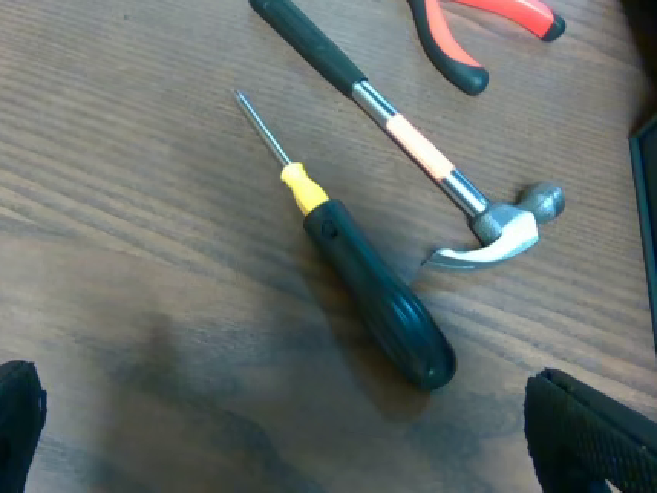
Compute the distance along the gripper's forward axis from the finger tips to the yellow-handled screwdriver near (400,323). 6.6 cm.
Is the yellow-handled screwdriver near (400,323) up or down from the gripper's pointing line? Down.
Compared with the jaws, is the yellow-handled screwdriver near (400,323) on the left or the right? Right.
